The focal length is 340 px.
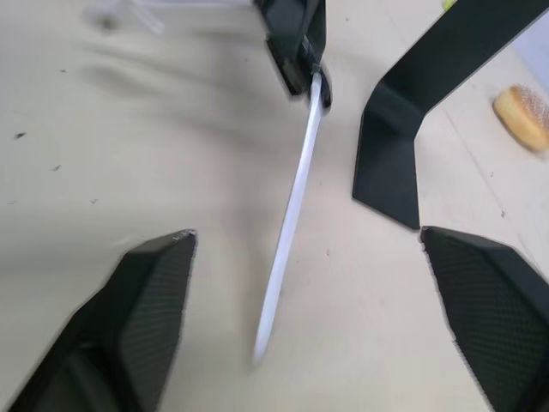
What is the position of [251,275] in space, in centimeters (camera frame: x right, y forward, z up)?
(-1.2, 16.8, -3.5)

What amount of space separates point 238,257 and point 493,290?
11.9 cm

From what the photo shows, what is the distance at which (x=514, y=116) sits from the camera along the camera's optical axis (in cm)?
42.7

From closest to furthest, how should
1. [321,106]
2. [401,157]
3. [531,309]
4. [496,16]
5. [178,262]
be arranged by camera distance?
1. [531,309]
2. [178,262]
3. [321,106]
4. [496,16]
5. [401,157]

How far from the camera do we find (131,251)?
0.250ft

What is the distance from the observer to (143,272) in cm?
6.8

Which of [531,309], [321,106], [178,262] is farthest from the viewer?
[321,106]

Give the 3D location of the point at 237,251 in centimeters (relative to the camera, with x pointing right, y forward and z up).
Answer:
(-1.9, 17.1, -2.4)

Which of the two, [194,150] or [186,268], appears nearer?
[186,268]

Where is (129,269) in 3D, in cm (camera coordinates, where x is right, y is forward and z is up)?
(-3.0, 7.0, -1.3)

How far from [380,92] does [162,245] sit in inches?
10.37

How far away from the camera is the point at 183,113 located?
0.196m

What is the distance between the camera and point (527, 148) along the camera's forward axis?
44.2 cm

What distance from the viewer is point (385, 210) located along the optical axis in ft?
0.793

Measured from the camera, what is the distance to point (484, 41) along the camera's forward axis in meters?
0.239

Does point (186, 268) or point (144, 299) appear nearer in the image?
point (144, 299)

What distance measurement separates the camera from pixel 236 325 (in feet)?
0.501

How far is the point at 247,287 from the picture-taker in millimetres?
164

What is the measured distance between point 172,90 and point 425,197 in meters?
0.213

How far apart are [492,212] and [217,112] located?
274mm

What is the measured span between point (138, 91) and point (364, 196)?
0.160 metres

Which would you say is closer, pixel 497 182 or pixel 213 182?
pixel 213 182
